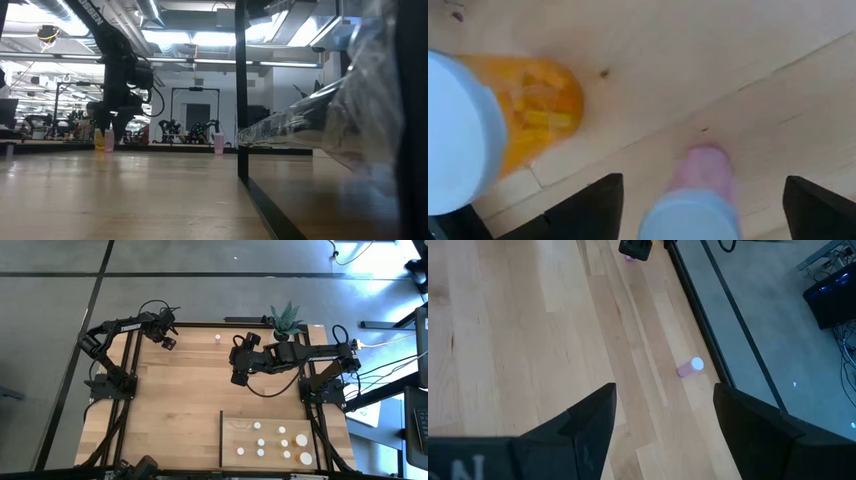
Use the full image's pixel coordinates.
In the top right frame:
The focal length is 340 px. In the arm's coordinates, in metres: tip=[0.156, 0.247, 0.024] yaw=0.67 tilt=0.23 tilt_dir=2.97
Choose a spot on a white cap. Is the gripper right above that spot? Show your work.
White cap: at (454, 126)
Going straight down, the gripper lands at: (705, 193)
Offset right in the picture ≈ -0.061 m
Offset up in the picture ≈ 0.026 m
Picture right, in the arm's axes = (cos(yaw), sin(yaw)) = (cos(0.67), sin(0.67)) = (0.784, 0.621)
Picture up, in the arm's axes = (-sin(yaw), cos(yaw)) = (-0.621, 0.784)
Move = offset right · picture right + offset up · picture up = -0.061 · (0.784, 0.621) + 0.026 · (-0.621, 0.784) = (-0.064, -0.017) m
New position = tip + move = (0.156, 0.247) + (-0.064, -0.017) = (0.092, 0.230) m
Length of the move = √((-0.064)² + (-0.017)²) = 0.066 m
Lined up (within 0.02 m)? 0.066 ≥ 0.02, so no
